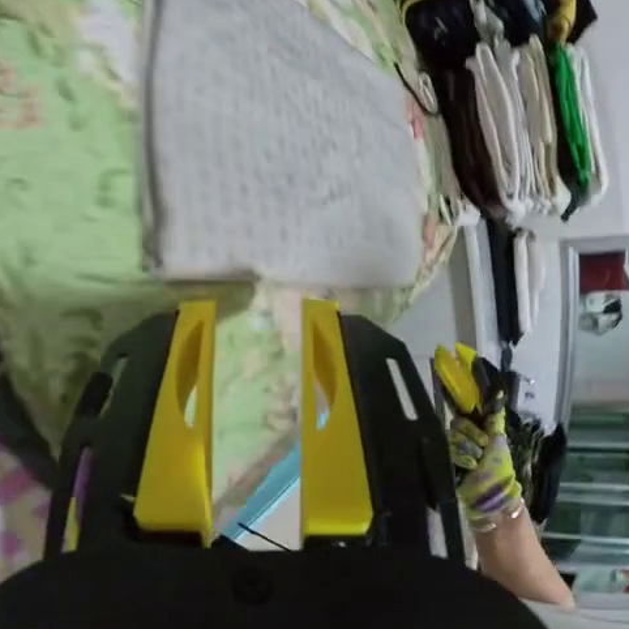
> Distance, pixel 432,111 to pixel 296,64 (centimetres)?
around 39.5 cm
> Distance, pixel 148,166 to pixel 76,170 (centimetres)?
around 3.5 cm
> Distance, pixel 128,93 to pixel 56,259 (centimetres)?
around 8.7 cm
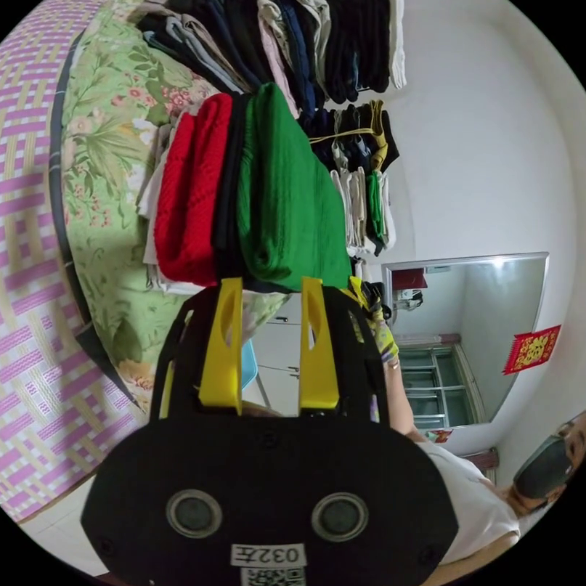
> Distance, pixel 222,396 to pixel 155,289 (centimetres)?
around 19.5 cm
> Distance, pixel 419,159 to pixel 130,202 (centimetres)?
around 167.2 cm
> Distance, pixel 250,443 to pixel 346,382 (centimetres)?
around 3.9 cm
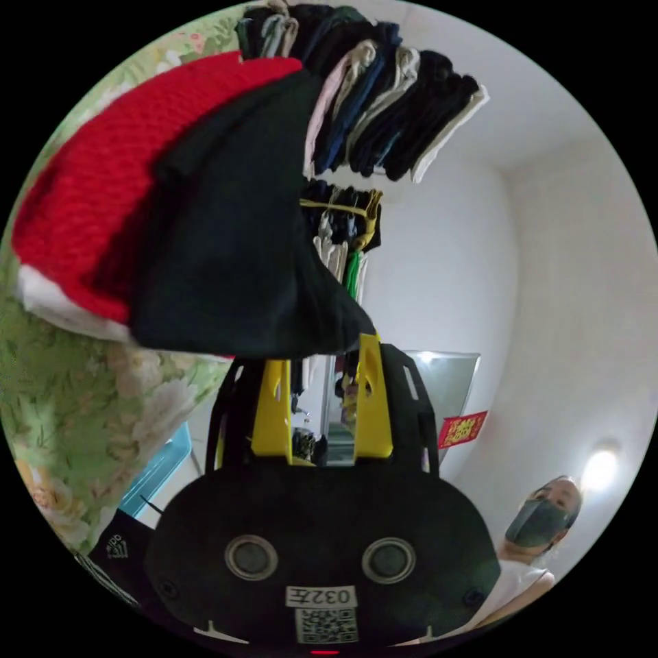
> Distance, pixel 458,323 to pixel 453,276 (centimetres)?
around 40.8 cm
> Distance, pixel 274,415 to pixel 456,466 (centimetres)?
around 267.2 cm
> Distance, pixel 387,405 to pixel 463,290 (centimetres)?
around 183.2 cm
